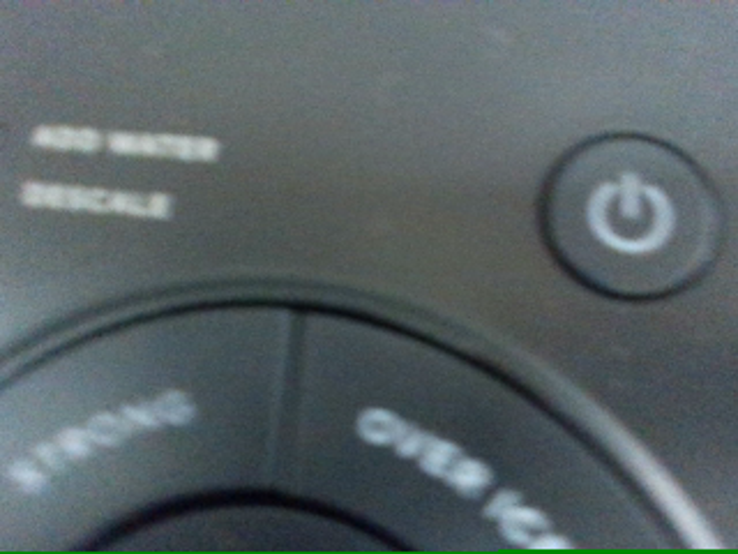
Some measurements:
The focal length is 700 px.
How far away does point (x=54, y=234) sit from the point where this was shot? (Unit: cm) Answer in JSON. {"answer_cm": 5.5}
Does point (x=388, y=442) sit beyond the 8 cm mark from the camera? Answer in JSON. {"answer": false}
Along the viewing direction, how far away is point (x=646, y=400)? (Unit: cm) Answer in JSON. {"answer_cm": 4.9}
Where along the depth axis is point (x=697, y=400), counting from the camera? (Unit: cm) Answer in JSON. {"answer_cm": 4.9}
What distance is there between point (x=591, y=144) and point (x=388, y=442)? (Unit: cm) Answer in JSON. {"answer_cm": 2.7}
